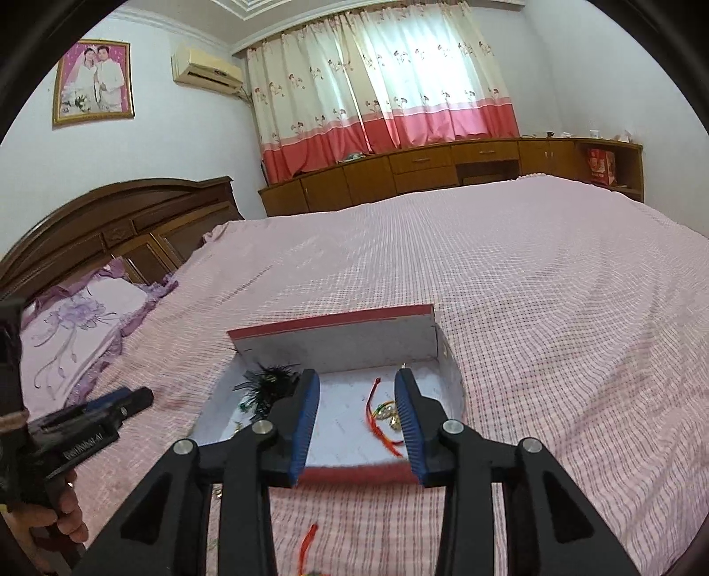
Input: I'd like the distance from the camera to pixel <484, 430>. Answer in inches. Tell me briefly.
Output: Looking through the camera, pixel <484, 430> is about 8.1 in away.
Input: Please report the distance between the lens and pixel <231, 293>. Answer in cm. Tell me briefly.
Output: The range from the camera to pixel <231, 293> is 68.0 cm.
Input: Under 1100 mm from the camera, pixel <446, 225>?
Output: yes
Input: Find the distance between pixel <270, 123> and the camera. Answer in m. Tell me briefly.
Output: The depth of pixel <270, 123> is 1.933 m.
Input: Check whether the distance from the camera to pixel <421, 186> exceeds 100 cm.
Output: yes
